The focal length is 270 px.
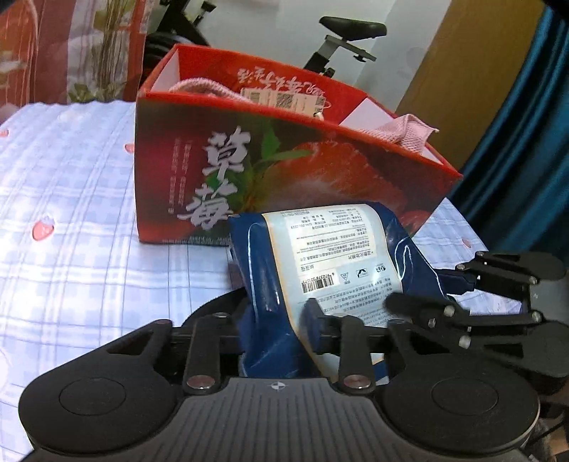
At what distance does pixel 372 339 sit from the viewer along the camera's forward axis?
88 mm

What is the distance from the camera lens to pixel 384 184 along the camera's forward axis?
21.6 centimetres

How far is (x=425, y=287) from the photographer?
178 mm

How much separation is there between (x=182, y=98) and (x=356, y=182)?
0.14 meters

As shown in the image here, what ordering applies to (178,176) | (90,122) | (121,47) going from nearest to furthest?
(178,176)
(90,122)
(121,47)

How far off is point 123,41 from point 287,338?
2.931 feet

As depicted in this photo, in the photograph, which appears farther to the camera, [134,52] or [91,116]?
[134,52]

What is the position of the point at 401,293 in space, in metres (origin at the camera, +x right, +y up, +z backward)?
(0.087, -0.037, -0.173)

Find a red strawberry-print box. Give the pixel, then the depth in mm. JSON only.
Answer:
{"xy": [284, 170], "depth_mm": 183}

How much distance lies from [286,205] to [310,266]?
6.3 cm

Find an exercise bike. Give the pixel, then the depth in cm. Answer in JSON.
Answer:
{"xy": [349, 32], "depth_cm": 68.6}

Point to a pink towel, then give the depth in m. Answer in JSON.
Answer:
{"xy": [408, 131], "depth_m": 0.294}

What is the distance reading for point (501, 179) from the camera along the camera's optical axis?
0.62 meters

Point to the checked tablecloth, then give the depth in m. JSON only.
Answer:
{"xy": [71, 213], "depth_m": 0.194}

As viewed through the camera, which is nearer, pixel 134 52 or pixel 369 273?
pixel 369 273

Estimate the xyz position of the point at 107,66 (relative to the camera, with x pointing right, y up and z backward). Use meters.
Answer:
(-0.500, 0.507, -0.526)

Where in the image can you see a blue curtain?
(526, 141)

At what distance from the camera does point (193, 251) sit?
0.22 metres

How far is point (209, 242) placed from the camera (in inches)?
8.78

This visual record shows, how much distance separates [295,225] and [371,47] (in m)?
1.27

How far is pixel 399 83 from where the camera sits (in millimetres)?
750

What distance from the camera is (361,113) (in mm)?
374

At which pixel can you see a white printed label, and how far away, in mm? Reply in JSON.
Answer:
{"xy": [320, 263], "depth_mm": 170}
